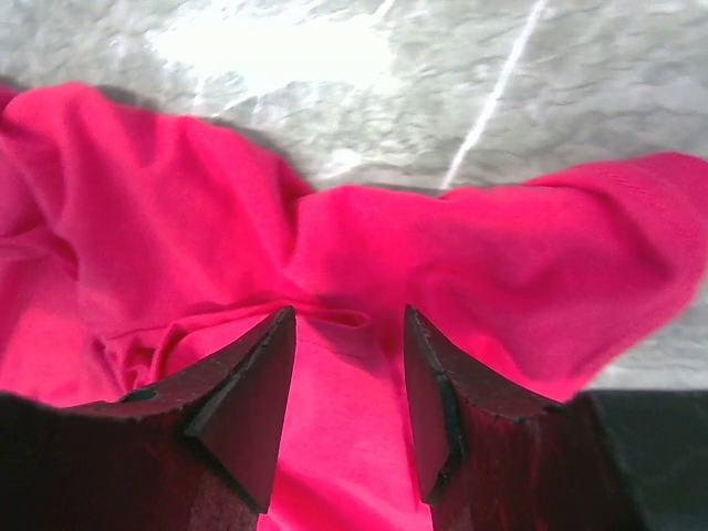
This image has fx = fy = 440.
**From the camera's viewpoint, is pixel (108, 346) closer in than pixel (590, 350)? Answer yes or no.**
No

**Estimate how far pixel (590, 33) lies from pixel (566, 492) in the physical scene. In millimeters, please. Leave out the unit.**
152

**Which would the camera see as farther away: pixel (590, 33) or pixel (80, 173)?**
pixel (80, 173)

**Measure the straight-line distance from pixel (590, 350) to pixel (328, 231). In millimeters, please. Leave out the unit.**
100

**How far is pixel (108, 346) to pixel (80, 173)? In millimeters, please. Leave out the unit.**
80

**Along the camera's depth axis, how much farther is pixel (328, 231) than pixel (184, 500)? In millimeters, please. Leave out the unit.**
91

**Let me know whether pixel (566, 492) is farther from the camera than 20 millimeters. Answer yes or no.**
Yes

